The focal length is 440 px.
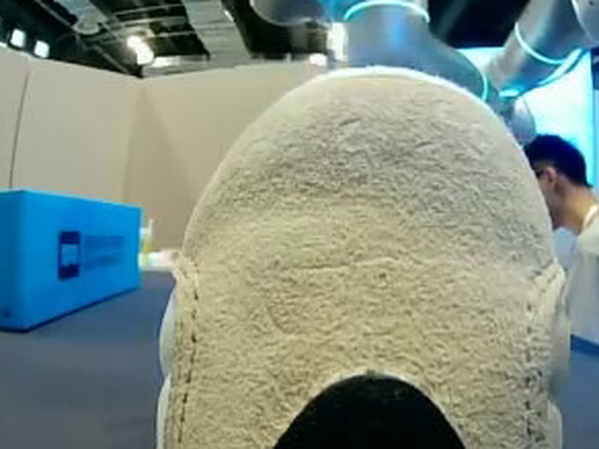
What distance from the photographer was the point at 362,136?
0.218 feet

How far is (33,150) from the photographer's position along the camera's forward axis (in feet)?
7.243

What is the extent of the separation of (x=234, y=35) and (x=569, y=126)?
537.5 centimetres

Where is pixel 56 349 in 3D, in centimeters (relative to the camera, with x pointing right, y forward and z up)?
(-21.5, 32.4, -9.7)

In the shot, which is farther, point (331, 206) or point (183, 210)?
point (183, 210)

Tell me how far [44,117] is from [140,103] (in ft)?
2.224

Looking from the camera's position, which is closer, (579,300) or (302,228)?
(302,228)

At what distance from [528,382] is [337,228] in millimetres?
36

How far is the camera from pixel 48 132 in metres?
2.268

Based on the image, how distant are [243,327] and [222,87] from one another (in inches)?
105.95

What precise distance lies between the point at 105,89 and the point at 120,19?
4.106m

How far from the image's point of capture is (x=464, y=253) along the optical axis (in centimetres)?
6.2

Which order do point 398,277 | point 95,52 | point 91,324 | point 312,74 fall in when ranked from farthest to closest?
point 95,52
point 312,74
point 91,324
point 398,277

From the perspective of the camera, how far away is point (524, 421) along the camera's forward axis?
5.1 cm

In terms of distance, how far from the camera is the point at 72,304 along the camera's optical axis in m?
0.479

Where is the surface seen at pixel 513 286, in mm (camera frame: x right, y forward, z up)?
(33, 60, -9)

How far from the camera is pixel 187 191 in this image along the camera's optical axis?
8.441ft

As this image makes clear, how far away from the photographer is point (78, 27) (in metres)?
5.552

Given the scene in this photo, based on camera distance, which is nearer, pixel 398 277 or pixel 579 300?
pixel 398 277

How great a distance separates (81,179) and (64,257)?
232.8 centimetres

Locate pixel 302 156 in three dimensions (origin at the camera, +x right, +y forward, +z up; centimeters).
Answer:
(0.0, 6.7, 1.1)

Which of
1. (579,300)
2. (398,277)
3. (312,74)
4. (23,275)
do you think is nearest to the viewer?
(398,277)

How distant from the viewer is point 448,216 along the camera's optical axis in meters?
0.063
